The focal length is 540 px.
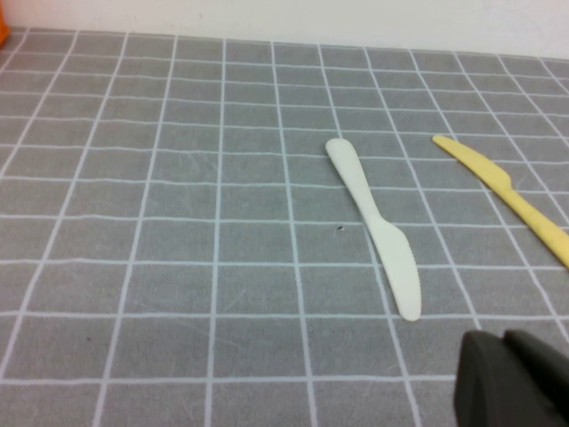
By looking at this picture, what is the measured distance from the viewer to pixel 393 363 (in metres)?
0.286

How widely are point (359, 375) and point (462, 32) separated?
1.403ft

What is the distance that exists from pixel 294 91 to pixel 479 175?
0.587 ft

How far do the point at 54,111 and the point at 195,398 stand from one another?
277 millimetres

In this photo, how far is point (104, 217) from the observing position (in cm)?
34.7

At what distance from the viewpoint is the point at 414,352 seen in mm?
293

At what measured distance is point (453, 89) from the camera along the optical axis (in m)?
0.522

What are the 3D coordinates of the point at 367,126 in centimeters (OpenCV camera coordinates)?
(7.0, -7.4, 46.0)

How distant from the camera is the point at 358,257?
34.3 centimetres

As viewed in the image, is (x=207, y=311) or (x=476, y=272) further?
(x=476, y=272)

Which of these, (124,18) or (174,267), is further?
(124,18)

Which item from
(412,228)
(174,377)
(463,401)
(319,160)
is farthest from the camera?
(319,160)

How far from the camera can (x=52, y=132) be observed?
0.409 metres

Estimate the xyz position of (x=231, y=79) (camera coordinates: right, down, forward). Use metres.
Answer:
(-0.048, -0.122, 0.499)

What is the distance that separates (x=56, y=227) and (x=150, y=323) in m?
0.097

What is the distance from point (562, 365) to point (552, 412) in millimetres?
16

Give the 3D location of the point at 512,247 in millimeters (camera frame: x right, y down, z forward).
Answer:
(151, 23, 363)

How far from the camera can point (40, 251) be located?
0.320 metres

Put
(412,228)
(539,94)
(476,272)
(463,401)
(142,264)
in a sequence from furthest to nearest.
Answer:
1. (539,94)
2. (412,228)
3. (476,272)
4. (142,264)
5. (463,401)

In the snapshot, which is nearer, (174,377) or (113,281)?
(174,377)

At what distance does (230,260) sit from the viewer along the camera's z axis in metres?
0.330

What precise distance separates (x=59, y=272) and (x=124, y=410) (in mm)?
97

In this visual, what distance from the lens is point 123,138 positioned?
413mm
